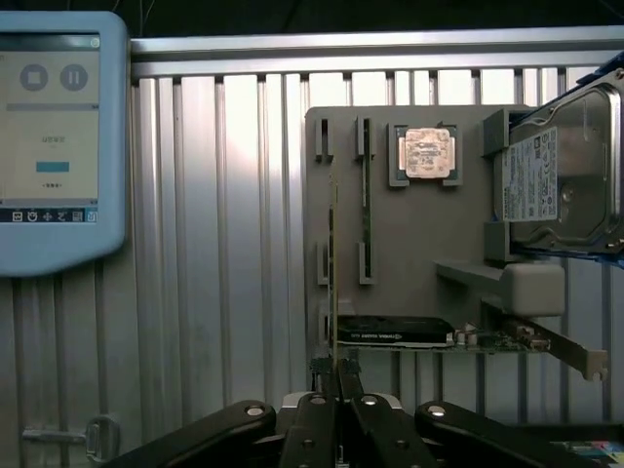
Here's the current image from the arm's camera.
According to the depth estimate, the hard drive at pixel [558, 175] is 9.8 inches from the camera.
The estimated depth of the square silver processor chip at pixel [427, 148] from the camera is 13.1 inches.
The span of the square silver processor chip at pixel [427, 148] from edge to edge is 1.8 inches.
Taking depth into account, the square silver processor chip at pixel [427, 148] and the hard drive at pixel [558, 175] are 4.3 inches apart.
